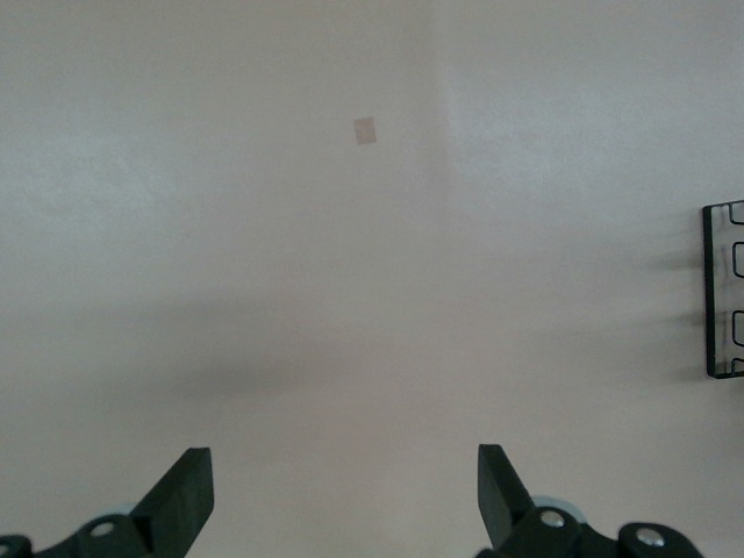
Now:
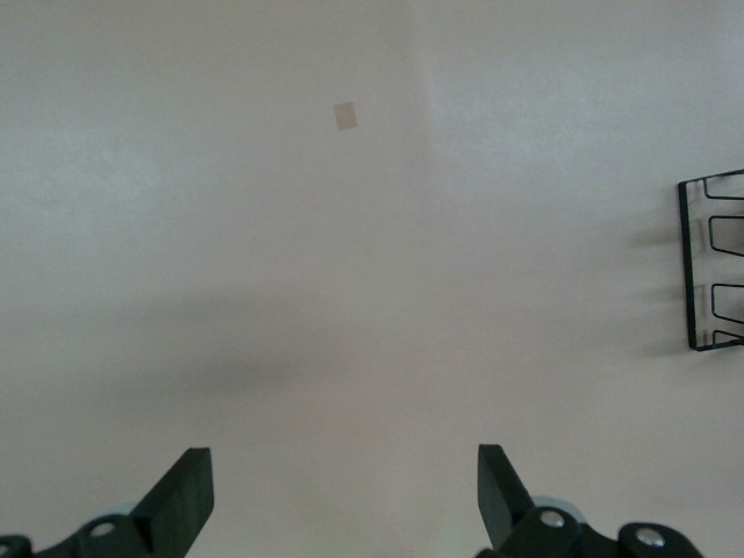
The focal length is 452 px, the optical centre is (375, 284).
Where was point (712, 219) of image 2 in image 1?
[736, 244]
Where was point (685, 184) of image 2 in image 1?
[710, 208]
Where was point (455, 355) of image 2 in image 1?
[468, 376]
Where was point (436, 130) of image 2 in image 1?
[456, 148]
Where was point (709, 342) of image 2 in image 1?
[728, 370]
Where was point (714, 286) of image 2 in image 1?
[735, 313]
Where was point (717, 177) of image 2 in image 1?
[741, 203]
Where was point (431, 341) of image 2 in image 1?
[444, 361]
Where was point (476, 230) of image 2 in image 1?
[493, 250]
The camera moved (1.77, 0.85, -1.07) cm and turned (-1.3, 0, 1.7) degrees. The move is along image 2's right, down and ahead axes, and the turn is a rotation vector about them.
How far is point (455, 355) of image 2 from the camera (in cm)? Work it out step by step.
In image 1: (468, 376)
Lens distortion: small
With the camera's turn undone = (468, 376) rotated by (1.3, 0, -1.7) degrees = (470, 363)
Disparity in x = 470 − 455 = 15 px
Pixels from centre = 470 − 375 = 95 px
Depth = (focal length × move right − pixels from centre × move ahead) / disparity = (452 × 1.77 − 95 × (-1.07)) / 15 = (800.04 − (-101.65)) / 15 = 901.69 / 15 = 60.1 cm
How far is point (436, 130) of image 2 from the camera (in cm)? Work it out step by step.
In image 1: (456, 148)
Lens distortion: small
With the camera's turn undone = (456, 148) rotated by (1.3, 0, -1.7) degrees = (452, 134)
Disparity in x = 452 − 436 = 16 px
Pixels from centre = 452 − 375 = 77 px
Depth = (focal length × move right − pixels from centre × move ahead) / disparity = (452 × 1.77 − 77 × (-1.07)) / 16 = (800.04 − (-82.39)) / 16 = 882.43 / 16 = 55.2 cm
